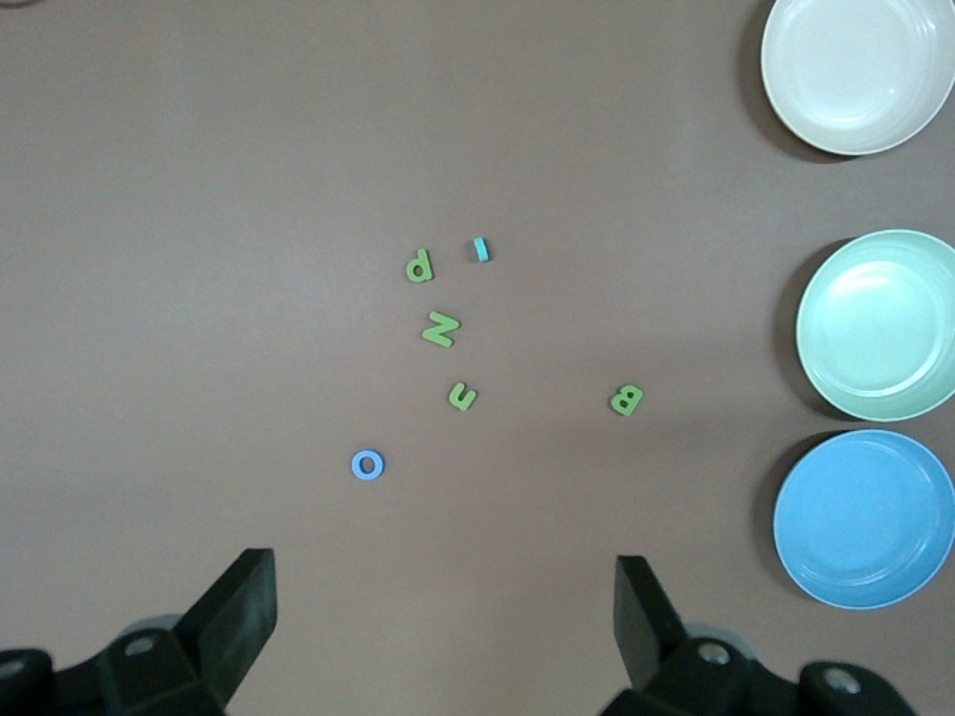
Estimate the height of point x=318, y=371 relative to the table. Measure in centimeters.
0.0 centimetres
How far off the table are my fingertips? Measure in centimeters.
45.6 centimetres
